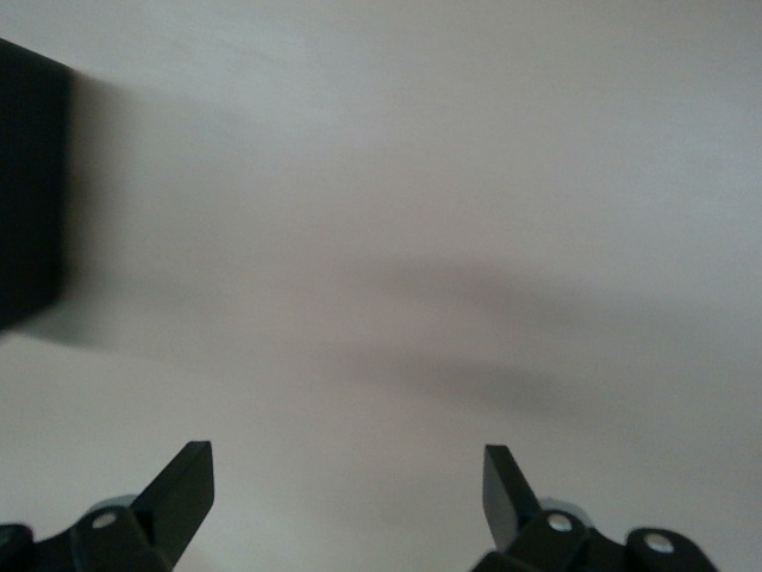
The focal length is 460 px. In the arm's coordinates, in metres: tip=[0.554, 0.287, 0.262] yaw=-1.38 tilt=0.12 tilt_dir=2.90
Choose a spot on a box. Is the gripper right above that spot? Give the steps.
Box: at (31, 192)
Where the gripper would land: (383, 289)
Gap right in the image ≈ -0.286 m
Gap up in the image ≈ 0.089 m
Image right, in the arm's axes = (cos(yaw), sin(yaw)) = (cos(-1.38), sin(-1.38)) = (0.190, -0.982)
Image up, in the arm's axes = (-sin(yaw), cos(yaw)) = (0.982, 0.190)
Move = gap right × image right + gap up × image up = -0.286 × (0.190, -0.982) + 0.089 × (0.982, 0.190) = (0.033, 0.298) m
New position = tip + move = (0.554, 0.287) + (0.033, 0.298) = (0.587, 0.585) m
Length of the move = √(0.033² + 0.298²) = 0.300 m
Lined up (within 0.02 m)? 0.300 ≥ 0.02, so no
